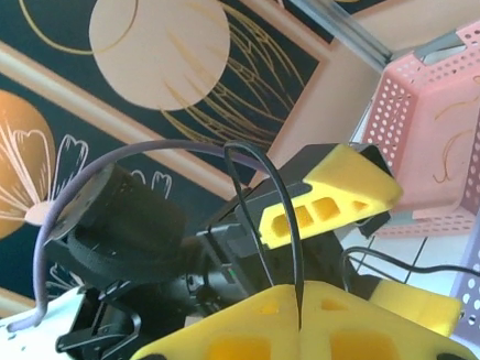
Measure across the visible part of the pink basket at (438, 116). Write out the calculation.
Actual size ≈ 30.4 cm
Opposite edges: (397, 234), (471, 25)
Apparent size = √((471 − 397)² + (234 − 25)²) = 222 px
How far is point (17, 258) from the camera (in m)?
0.721
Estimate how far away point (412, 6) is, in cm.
77.7
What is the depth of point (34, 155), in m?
0.725
